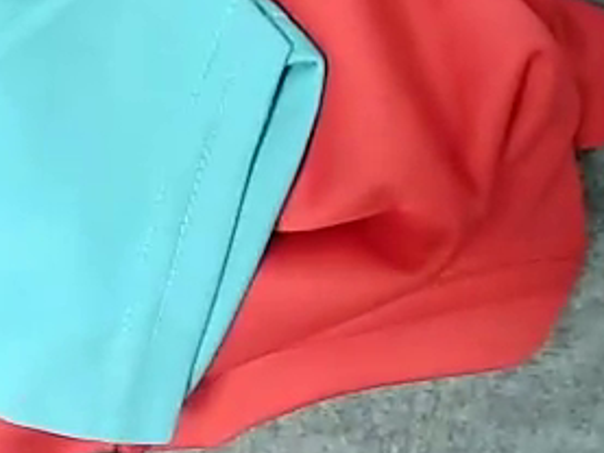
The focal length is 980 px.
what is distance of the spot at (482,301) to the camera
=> I'd say 0.234 m.
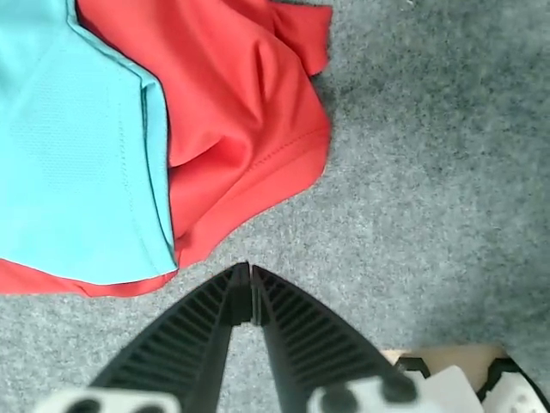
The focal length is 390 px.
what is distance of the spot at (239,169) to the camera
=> I'd say 0.168 m.
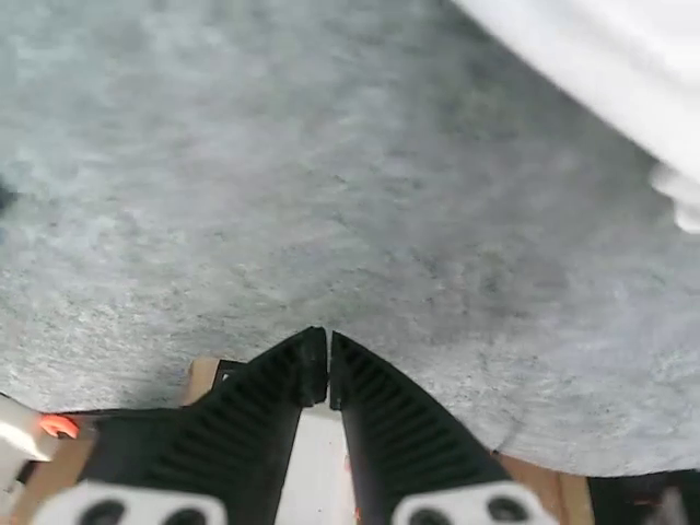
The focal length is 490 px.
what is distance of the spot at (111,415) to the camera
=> I'd say 0.291 m.
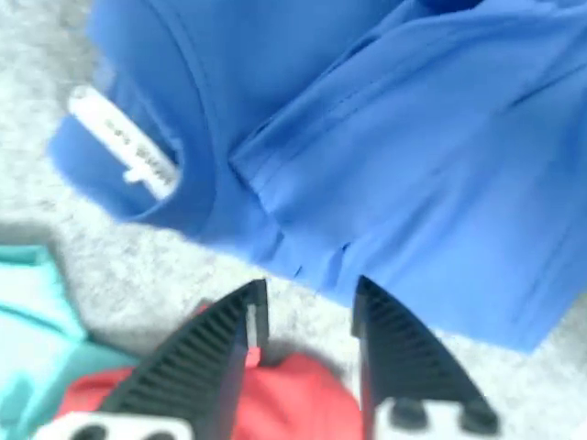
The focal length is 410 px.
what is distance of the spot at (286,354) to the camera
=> I'd say 0.199 m.
